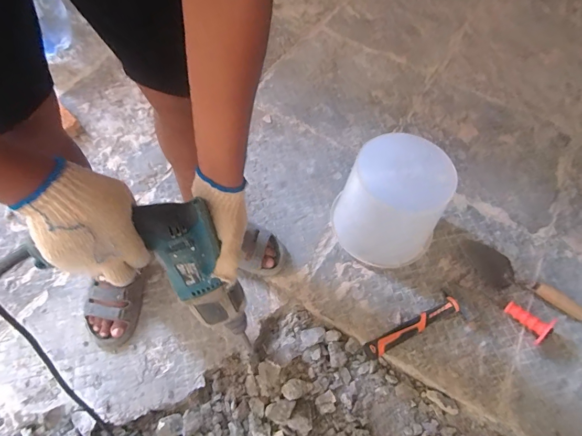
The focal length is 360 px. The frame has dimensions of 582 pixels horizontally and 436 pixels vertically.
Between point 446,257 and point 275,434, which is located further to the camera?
point 446,257

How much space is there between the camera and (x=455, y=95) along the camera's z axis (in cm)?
129.1

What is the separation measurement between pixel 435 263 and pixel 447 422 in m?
0.355

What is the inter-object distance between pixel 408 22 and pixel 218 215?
1544 millimetres

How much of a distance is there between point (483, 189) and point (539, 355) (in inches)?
18.55

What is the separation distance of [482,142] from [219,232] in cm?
104.1

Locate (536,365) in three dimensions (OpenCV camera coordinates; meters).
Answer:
(0.554, 0.334, 0.822)

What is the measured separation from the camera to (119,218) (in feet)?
1.283

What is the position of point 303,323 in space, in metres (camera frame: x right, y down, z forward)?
(0.031, 0.252, 0.868)

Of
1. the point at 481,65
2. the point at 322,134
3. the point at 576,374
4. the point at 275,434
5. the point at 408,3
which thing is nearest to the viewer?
the point at 275,434

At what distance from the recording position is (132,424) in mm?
752

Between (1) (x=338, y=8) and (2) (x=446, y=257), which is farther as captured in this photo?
(1) (x=338, y=8)

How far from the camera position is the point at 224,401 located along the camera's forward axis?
2.514ft

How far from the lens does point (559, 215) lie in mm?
1044

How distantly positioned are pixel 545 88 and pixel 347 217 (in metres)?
1.087

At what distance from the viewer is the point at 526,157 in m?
1.175

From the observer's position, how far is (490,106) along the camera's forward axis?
4.173ft

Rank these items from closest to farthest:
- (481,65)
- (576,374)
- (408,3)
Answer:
(576,374) → (481,65) → (408,3)

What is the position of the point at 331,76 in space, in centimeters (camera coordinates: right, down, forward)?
(15.0, -52.2, 134.4)

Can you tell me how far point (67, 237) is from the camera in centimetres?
36.8

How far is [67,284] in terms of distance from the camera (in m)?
0.868

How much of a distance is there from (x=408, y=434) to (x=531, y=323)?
0.381 meters
